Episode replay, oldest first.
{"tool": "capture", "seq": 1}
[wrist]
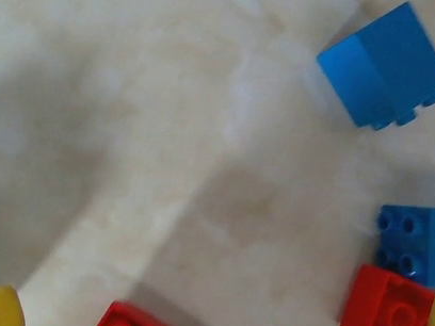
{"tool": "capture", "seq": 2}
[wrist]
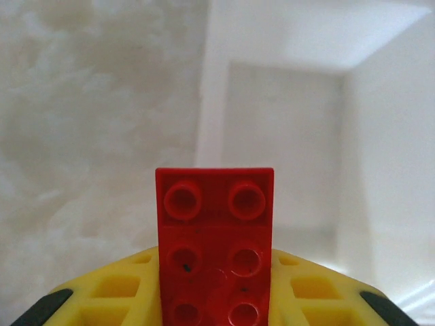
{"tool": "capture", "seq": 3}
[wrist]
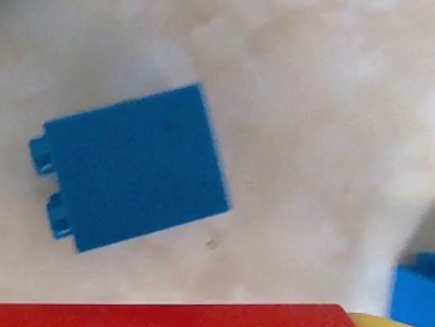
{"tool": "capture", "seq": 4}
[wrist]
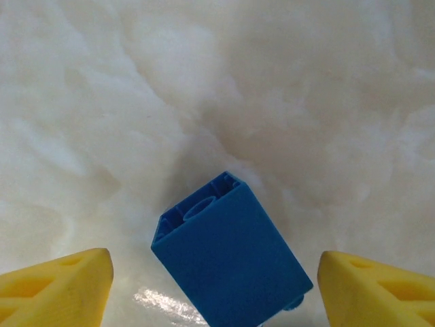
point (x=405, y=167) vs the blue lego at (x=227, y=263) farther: Point (x=405, y=167)
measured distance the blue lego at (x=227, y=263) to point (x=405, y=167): 9 centimetres
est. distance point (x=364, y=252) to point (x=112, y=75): 12 centimetres
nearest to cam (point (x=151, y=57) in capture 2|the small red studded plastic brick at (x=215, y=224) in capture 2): The small red studded plastic brick at (x=215, y=224) in capture 2
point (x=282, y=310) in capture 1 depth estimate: 18 centimetres
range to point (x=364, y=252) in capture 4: 11 centimetres
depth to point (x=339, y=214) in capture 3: 18 centimetres
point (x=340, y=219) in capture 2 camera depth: 19 centimetres
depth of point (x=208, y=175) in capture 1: 18 centimetres
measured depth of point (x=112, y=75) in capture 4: 10 centimetres
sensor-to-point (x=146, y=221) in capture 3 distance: 13 centimetres
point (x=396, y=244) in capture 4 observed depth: 12 centimetres
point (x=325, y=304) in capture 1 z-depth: 19 centimetres
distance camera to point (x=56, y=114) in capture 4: 10 centimetres
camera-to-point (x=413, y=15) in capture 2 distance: 14 centimetres
